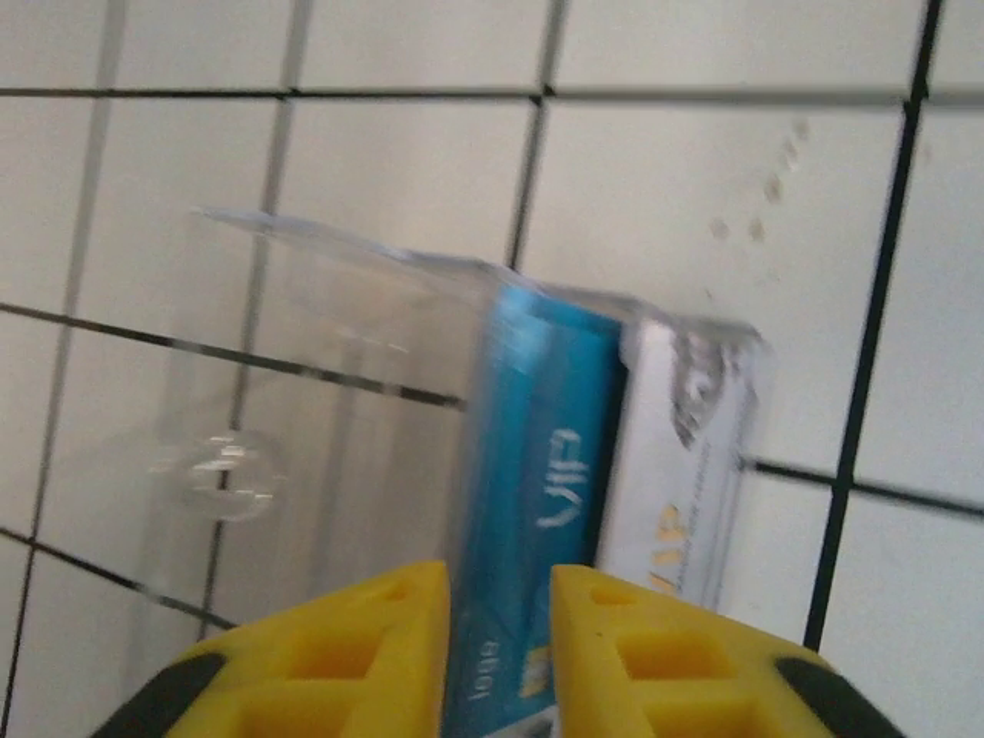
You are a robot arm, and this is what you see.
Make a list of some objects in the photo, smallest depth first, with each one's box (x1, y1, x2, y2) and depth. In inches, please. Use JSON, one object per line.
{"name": "blue box", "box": [444, 284, 624, 738], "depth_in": 4.8}
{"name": "white box", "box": [597, 317, 767, 609], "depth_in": 5.5}
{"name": "clear plastic container", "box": [126, 209, 758, 692], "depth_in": 8.4}

